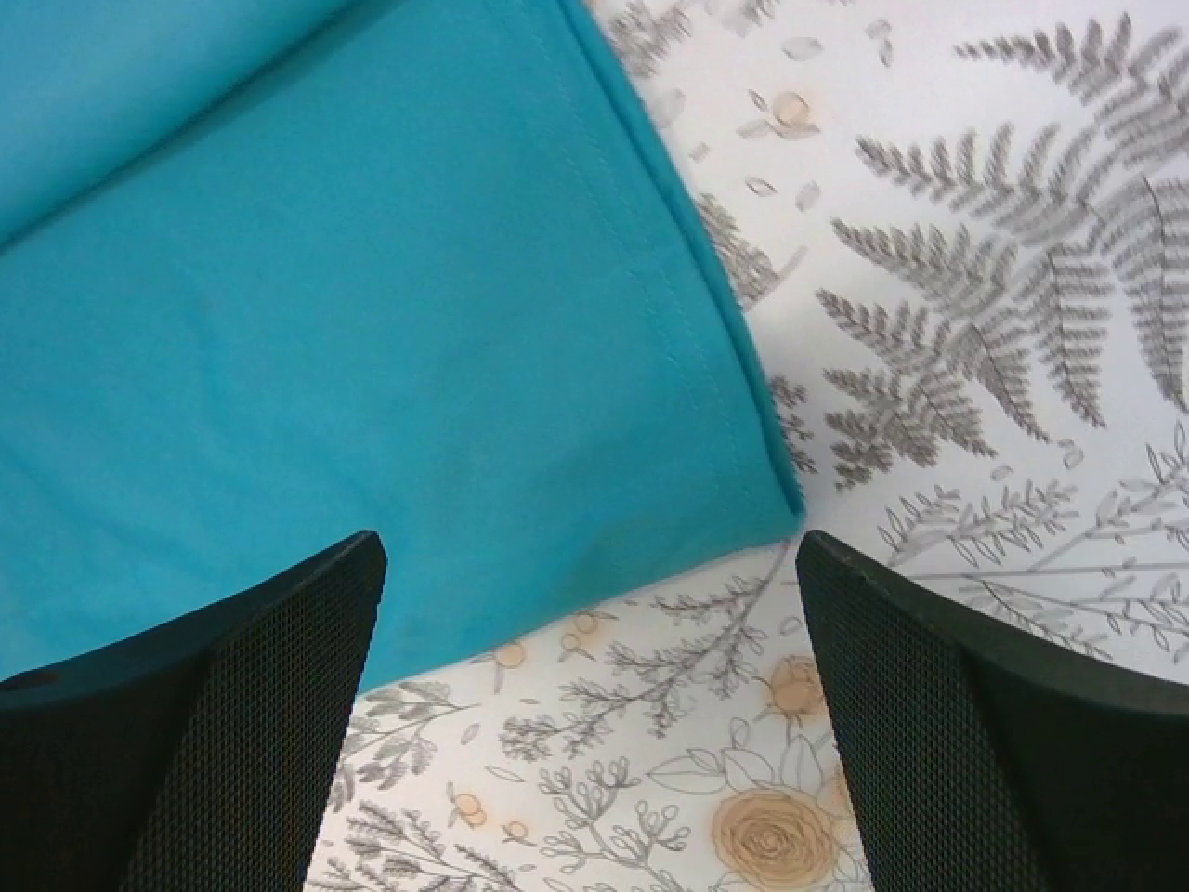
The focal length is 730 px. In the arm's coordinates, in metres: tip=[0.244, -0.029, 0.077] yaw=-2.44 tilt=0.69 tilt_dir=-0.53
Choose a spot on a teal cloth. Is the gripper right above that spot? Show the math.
Teal cloth: at (405, 296)
Going straight down, the gripper lands at: (649, 473)
Offset right in the picture ≈ -0.076 m
Offset up in the picture ≈ 0.048 m
Picture right, in the arm's axes = (cos(yaw), sin(yaw)) = (cos(-2.44), sin(-2.44)) = (-0.764, -0.645)
Picture up, in the arm's axes = (-sin(yaw), cos(yaw)) = (0.645, -0.764)
Move = offset right × picture right + offset up × picture up = -0.076 × (-0.764, -0.645) + 0.048 × (0.645, -0.764) = (0.089, 0.012) m
Goal = tip + move = (0.244, -0.029) + (0.089, 0.012) = (0.333, -0.017) m
Distance to move = √(0.089² + 0.012²) = 0.090 m
Lined up (within 0.02 m)? 0.090 ≥ 0.02, so no
